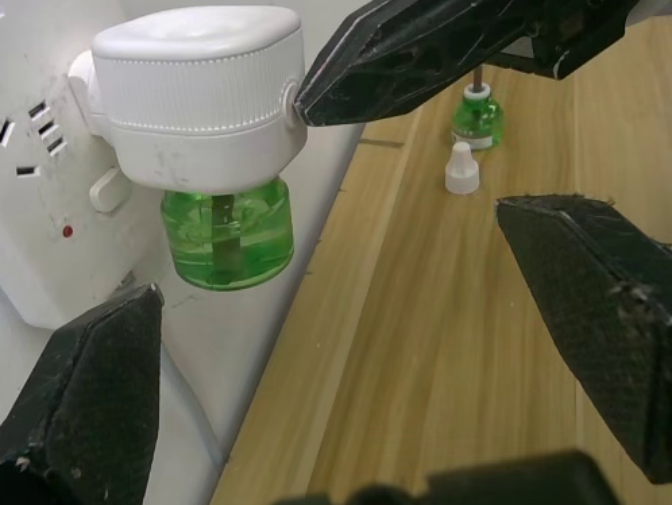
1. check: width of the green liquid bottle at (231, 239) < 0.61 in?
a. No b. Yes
a
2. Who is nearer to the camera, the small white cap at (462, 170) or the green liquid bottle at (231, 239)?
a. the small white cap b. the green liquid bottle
b
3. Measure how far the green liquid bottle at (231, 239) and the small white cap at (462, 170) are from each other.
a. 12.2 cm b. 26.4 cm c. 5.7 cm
b
